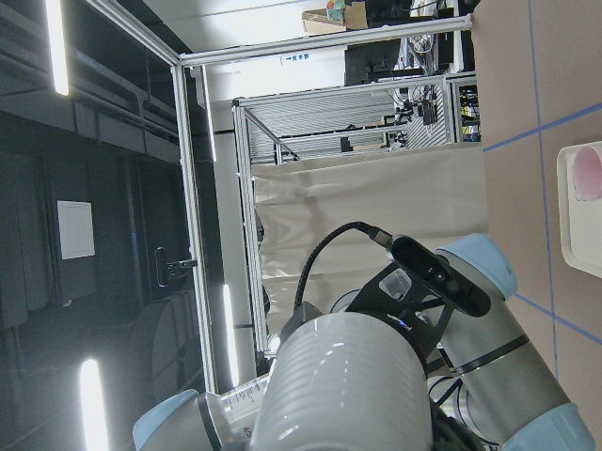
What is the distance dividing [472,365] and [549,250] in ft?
2.115

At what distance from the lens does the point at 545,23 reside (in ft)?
2.782

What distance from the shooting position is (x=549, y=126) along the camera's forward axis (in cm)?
87.1

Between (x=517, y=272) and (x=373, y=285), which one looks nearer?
(x=373, y=285)

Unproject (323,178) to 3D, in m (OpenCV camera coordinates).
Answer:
(0.094, -0.207, 1.951)

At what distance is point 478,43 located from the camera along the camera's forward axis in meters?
1.258

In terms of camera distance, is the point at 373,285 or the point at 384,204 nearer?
the point at 373,285

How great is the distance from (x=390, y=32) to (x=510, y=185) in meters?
0.582

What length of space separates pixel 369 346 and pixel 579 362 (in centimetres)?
85.9

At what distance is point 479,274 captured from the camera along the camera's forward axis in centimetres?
40.2

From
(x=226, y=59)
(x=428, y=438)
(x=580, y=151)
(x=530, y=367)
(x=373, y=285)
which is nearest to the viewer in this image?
(x=428, y=438)

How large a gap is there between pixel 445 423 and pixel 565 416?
0.679 ft

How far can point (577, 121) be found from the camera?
2.509 feet

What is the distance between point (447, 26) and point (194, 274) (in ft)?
3.576

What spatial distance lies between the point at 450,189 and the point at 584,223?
1.121m

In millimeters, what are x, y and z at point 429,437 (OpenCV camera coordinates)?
(50, 83, 170)

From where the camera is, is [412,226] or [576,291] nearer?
[576,291]

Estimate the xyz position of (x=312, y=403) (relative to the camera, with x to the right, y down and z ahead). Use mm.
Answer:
(4, 60, 146)

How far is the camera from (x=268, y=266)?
6.542ft

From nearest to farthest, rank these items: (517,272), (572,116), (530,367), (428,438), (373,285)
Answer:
(428,438) < (373,285) < (530,367) < (572,116) < (517,272)

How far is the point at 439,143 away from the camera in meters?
2.045

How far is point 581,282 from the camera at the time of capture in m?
0.801

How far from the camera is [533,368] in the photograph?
38.9 centimetres
